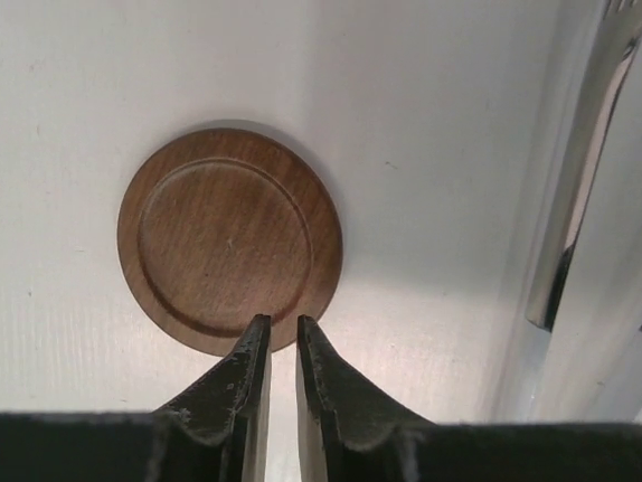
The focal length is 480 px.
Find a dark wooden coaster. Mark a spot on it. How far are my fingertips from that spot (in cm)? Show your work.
Where the fingertips would meet: at (284, 323), depth ≈ 14.9 cm
Dark wooden coaster: at (227, 223), depth ≈ 18.3 cm
Forward = object depth − fingertip depth = 18.3 − 14.9 = 3.4 cm
Right of the fingertips ≈ -2.2 cm
Down from the fingertips ≈ -3.4 cm
Straight-line distance = √(forward² + right² + down²) = √(3.4² + (-2.2)² + (-3.4)²) = 5.3 cm
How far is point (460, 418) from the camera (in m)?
0.189
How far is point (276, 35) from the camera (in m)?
0.166
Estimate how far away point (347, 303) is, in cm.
18.6
